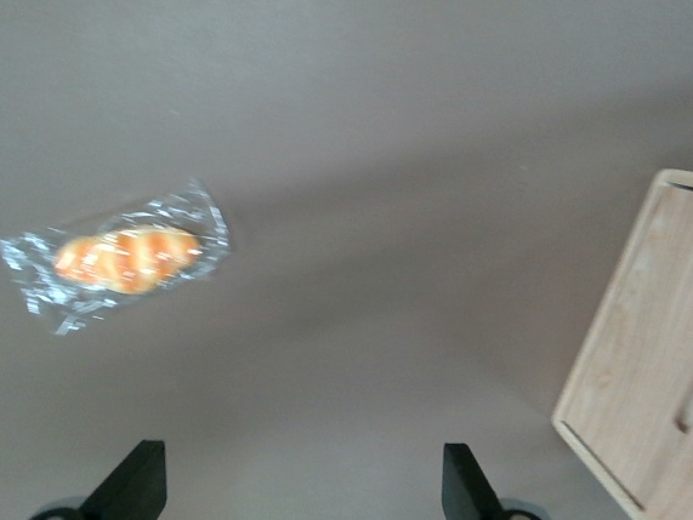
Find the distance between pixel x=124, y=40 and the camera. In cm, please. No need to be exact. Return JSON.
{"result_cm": 40}
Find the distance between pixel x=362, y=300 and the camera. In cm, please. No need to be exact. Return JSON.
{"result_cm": 51}
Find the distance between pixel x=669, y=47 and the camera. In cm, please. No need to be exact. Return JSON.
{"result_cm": 48}
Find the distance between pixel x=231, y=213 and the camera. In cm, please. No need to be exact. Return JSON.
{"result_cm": 46}
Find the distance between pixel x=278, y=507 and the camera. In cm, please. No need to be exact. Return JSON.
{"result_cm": 59}
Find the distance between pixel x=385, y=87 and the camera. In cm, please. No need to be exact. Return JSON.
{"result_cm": 45}
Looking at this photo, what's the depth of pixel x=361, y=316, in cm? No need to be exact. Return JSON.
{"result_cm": 52}
